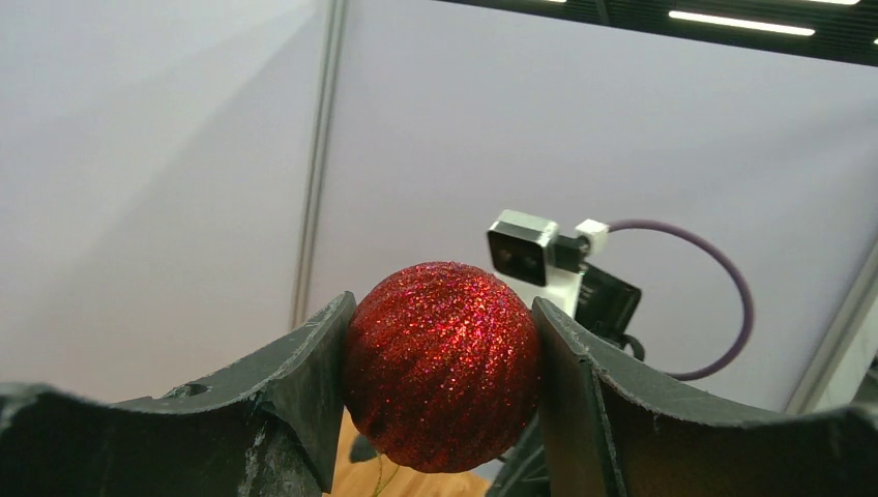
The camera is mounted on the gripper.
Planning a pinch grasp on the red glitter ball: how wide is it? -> 4.9 cm
